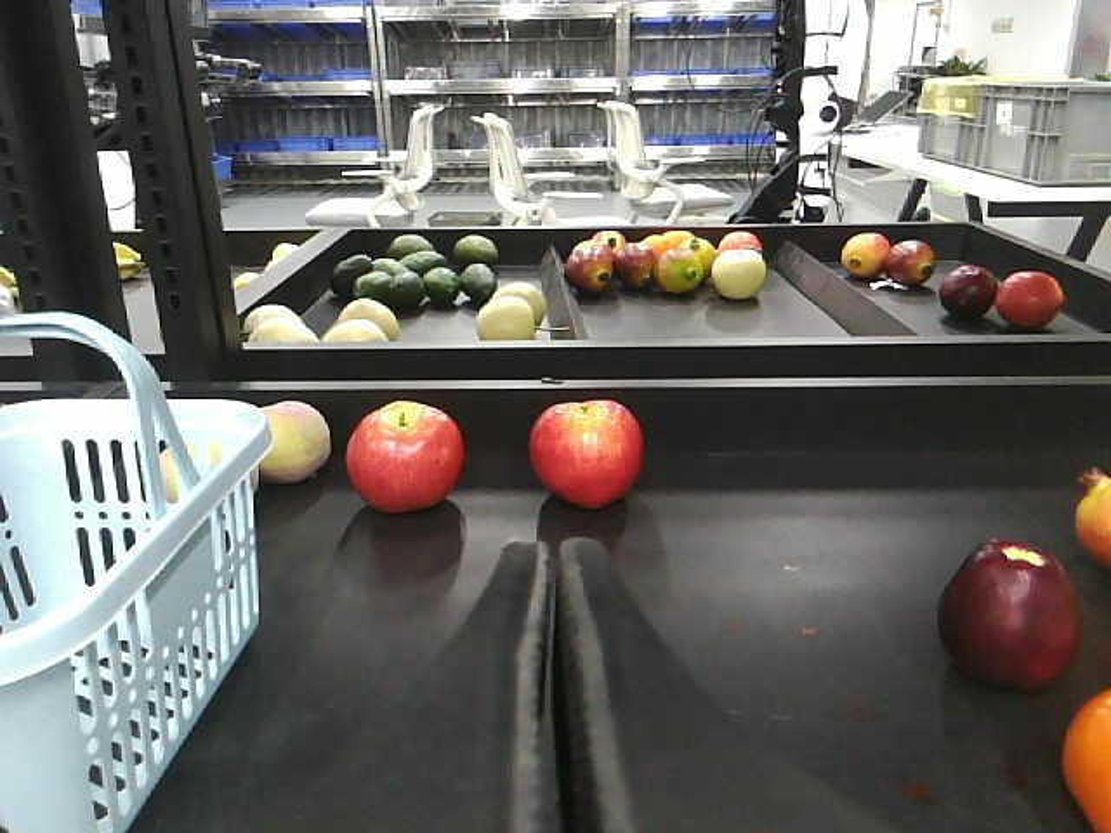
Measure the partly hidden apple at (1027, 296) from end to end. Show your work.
Actual size ≈ 8.1 cm
Opposite edges: (1007, 276), (1051, 320)
Size in pixels = √((1051 − 1007)² + (320 − 276)²) = 62 px
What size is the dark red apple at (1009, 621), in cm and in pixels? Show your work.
Actual size ≈ 8.3 cm
Opposite edges: (1002, 685), (1018, 542)
Size in pixels = √((1018 − 1002)² + (685 − 542)²) = 144 px
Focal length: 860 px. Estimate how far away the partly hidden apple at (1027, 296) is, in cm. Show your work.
Distance = focal length × actual size ÷ size in pixels = 860 × 8.1 ÷ 62 = 112.4 cm
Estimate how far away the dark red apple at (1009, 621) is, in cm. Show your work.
Distance = focal length × actual size ÷ size in pixels = 860 × 8.3 ÷ 144 = 49.6 cm
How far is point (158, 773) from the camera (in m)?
0.45
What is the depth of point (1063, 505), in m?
0.73
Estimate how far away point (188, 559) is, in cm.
46.0
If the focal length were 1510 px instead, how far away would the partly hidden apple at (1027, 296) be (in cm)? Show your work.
Distance = focal length × actual size ÷ size in pixels = 1510 × 8.1 ÷ 62 = 197.3 cm
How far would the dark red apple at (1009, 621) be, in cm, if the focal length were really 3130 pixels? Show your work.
Distance = focal length × actual size ÷ size in pixels = 3130 × 8.3 ÷ 144 = 180.4 cm
